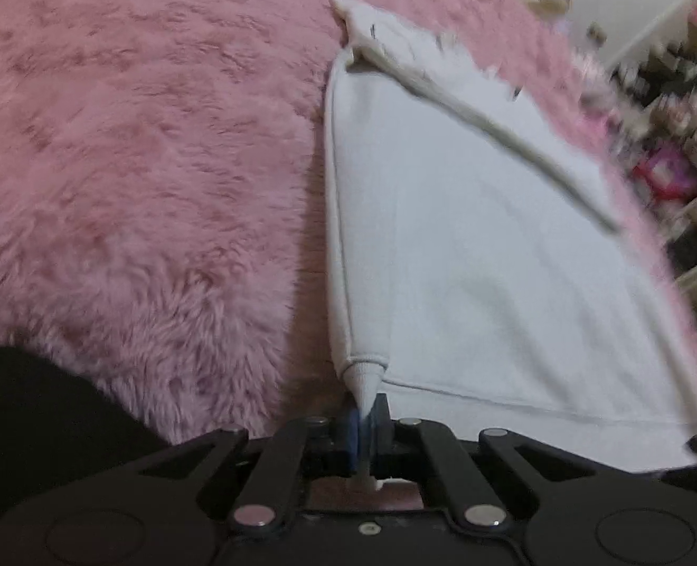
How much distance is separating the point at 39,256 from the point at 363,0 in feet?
2.022

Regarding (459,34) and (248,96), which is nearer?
(248,96)

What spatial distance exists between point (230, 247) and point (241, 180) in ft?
0.165

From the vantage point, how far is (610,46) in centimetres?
208.0

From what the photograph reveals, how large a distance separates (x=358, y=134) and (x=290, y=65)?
115mm

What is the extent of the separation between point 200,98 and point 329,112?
98 millimetres

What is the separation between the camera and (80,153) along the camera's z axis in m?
0.175

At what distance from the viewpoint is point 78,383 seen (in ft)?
0.422

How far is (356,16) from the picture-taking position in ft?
1.346

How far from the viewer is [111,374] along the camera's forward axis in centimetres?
14.0

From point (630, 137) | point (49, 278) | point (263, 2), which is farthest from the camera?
point (630, 137)

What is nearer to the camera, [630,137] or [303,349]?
[303,349]

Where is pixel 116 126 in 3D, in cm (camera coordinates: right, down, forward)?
(-13.9, -9.5, 19.5)

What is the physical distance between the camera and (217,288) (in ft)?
0.598

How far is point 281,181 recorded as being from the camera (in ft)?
0.784

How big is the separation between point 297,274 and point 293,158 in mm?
92

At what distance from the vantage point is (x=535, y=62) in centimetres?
100.9

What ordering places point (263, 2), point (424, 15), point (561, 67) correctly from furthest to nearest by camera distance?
point (561, 67) > point (424, 15) > point (263, 2)

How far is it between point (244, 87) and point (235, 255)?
157 mm

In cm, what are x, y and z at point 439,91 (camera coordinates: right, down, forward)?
(9.2, -20.3, 37.6)

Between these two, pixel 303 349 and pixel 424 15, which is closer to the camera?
pixel 303 349

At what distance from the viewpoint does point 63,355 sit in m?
0.133

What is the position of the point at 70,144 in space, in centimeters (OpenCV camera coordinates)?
(-15.8, -8.1, 17.4)
